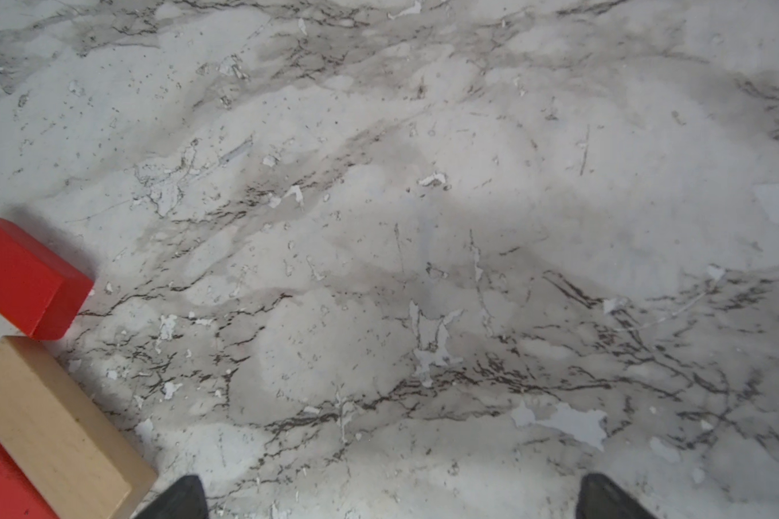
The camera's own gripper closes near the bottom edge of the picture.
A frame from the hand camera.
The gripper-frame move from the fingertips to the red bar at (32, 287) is 15.5cm left, 1.0cm up and 8.7cm forward.
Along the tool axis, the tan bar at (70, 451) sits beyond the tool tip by 4.7cm.
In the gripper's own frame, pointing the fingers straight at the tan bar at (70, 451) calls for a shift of 12.6cm left and 3.9cm down.
